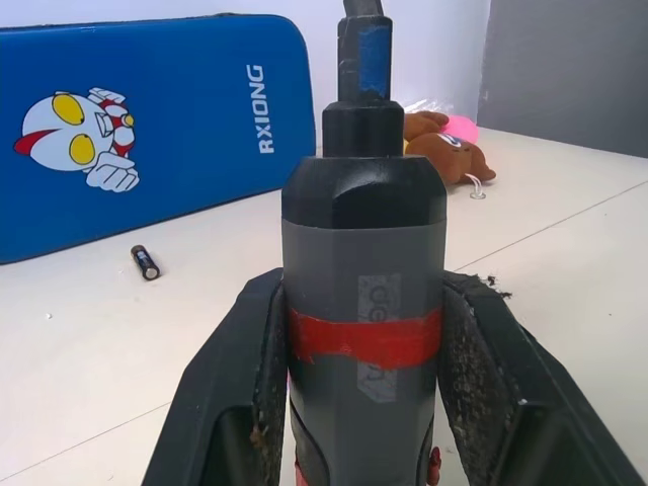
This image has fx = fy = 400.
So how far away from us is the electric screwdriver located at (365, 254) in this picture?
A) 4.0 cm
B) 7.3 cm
B

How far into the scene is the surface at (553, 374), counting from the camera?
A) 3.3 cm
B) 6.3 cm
B

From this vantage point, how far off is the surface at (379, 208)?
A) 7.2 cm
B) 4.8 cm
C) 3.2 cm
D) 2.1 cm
A

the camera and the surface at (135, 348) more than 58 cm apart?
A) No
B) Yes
A

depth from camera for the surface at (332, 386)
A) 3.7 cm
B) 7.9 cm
B

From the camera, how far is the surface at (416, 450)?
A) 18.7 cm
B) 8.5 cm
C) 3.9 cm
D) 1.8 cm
B

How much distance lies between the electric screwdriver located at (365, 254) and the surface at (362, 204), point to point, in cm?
0.9 cm

